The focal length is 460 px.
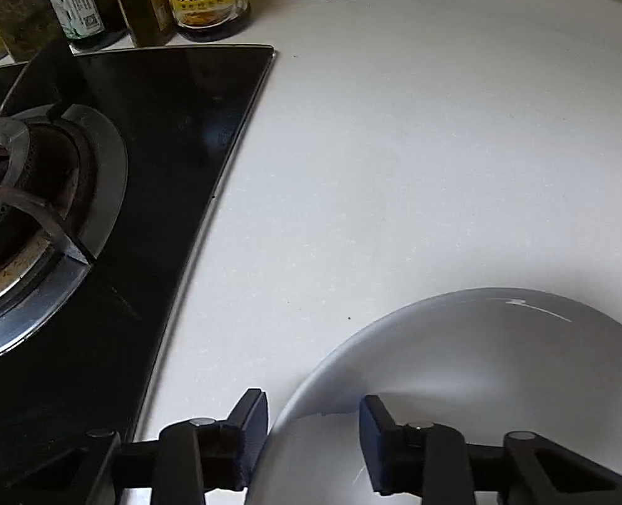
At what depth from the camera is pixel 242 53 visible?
1.055ft

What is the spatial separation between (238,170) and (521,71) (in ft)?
0.76

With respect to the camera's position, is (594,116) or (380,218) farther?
(594,116)

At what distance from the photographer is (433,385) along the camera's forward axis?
0.18m

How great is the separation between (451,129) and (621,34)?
0.22 metres

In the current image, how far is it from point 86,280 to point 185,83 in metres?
0.16

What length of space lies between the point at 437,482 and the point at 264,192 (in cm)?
21.1

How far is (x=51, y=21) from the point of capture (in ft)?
1.12

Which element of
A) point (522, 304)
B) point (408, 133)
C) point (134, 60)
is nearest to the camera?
point (522, 304)

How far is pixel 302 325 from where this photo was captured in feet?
0.73

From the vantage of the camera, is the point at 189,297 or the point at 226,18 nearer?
the point at 189,297

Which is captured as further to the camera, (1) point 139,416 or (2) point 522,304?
(1) point 139,416

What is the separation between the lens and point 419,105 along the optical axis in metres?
0.29

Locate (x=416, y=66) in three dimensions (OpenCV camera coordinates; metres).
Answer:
(0.076, -0.137, 0.315)

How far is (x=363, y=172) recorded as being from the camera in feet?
0.88

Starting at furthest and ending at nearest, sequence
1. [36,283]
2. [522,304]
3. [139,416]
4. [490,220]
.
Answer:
[490,220], [36,283], [139,416], [522,304]

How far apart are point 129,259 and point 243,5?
231 millimetres

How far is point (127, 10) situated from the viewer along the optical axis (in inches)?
12.55

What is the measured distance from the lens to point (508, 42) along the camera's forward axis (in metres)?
0.33

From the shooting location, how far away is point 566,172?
0.27m

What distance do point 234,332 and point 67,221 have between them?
0.12 meters

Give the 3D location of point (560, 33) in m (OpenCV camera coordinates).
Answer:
(0.218, -0.200, 0.338)

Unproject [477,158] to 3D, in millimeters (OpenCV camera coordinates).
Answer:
(103, -60, 273)
